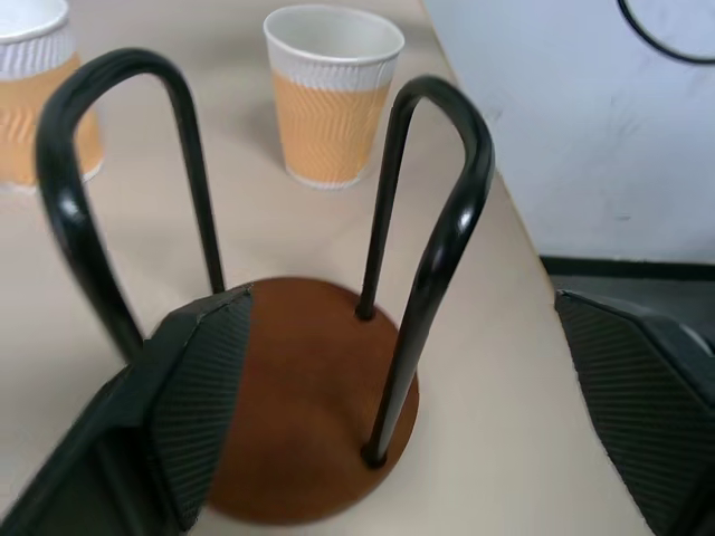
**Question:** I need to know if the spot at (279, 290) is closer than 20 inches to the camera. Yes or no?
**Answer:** Yes.

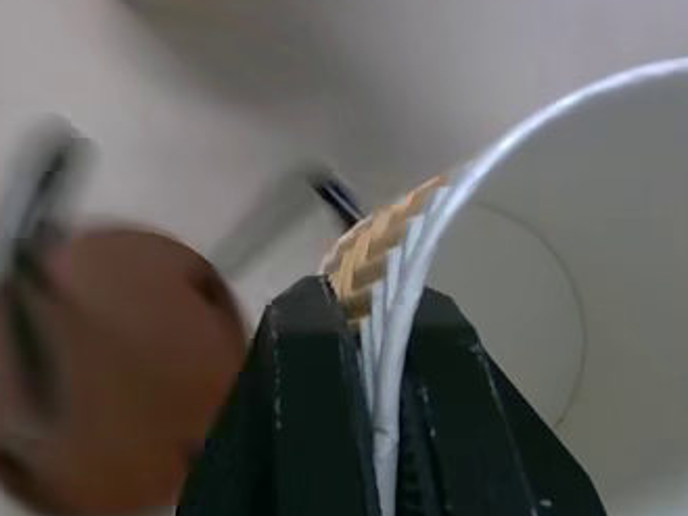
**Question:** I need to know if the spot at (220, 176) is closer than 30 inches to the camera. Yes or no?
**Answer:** Yes.

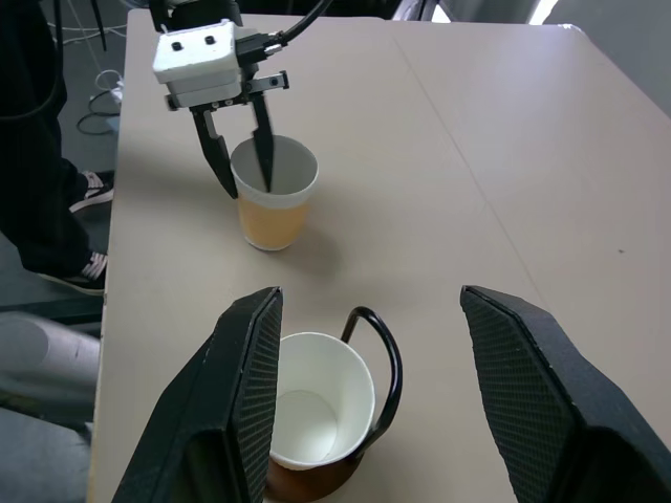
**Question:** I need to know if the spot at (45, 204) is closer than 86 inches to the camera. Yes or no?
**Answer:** Yes.

